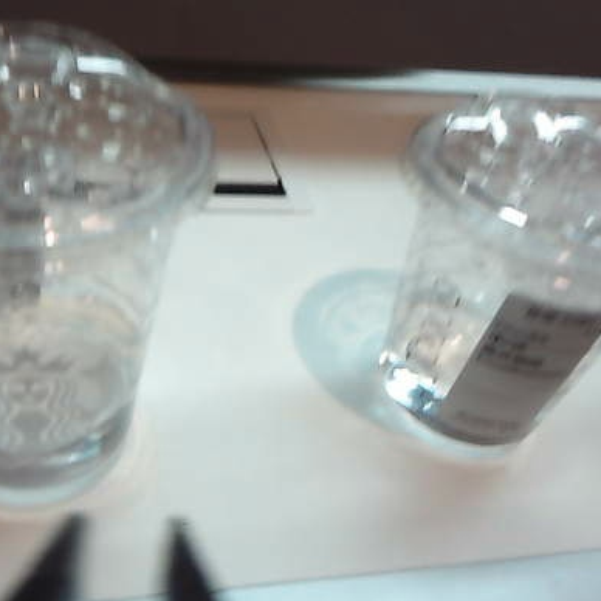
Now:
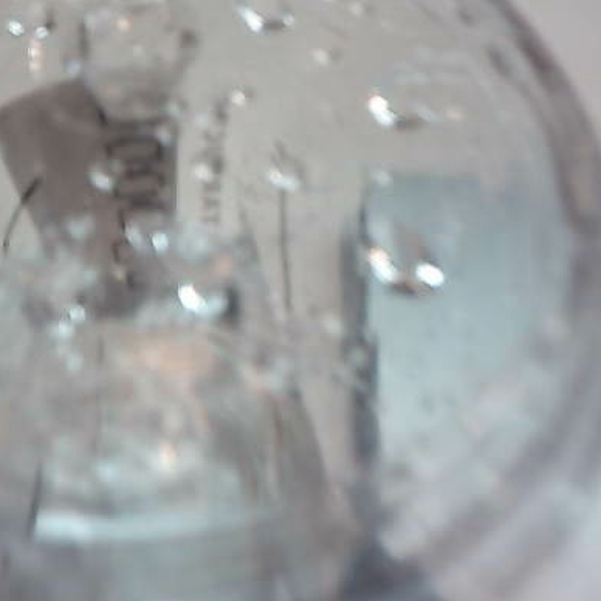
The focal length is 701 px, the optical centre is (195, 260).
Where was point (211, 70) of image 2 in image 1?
out of view
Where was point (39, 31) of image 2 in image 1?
out of view
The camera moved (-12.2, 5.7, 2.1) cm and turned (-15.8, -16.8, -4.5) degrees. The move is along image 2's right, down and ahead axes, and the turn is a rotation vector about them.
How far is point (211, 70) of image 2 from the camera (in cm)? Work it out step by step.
Same point in image 1: out of view, so can't triangulate
Estimated depth ~ 24.9 cm
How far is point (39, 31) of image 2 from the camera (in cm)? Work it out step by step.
Same point in image 1: out of view, so can't triangulate
Estimated depth ~ 26.6 cm
